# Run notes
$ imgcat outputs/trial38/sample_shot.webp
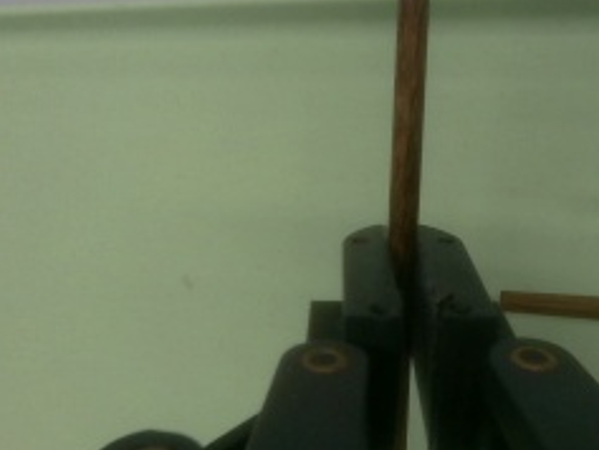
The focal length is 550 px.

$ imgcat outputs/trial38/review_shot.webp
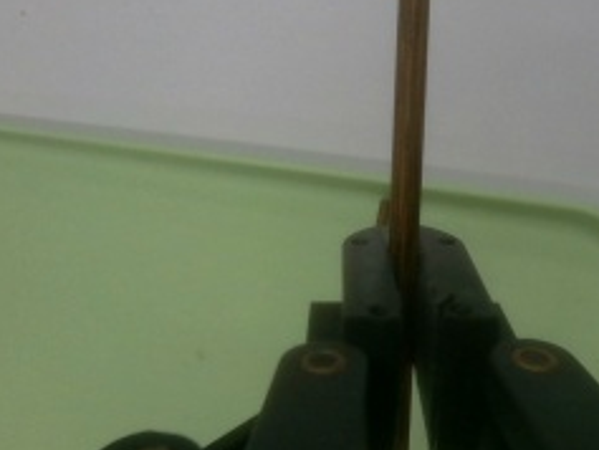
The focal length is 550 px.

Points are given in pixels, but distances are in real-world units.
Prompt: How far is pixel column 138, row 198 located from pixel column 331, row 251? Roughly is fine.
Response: 4 inches.

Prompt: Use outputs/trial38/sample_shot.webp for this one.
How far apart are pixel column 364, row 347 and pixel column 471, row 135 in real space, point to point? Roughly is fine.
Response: 4 inches.

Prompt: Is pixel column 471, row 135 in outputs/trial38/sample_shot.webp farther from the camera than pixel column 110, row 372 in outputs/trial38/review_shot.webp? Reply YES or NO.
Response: NO.

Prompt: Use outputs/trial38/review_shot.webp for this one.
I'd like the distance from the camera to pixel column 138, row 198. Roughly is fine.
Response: 10 inches.

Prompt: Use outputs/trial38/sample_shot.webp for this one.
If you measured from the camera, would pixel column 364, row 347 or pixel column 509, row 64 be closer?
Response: Pixel column 364, row 347.

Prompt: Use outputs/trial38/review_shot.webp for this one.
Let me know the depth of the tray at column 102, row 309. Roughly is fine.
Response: 10 inches.

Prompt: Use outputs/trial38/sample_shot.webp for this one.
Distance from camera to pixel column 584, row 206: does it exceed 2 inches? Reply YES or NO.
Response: YES.

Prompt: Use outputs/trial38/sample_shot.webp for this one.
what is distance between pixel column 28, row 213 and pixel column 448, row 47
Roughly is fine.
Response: 6 inches.

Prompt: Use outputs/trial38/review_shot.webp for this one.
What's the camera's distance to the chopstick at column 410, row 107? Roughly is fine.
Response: 4 inches.

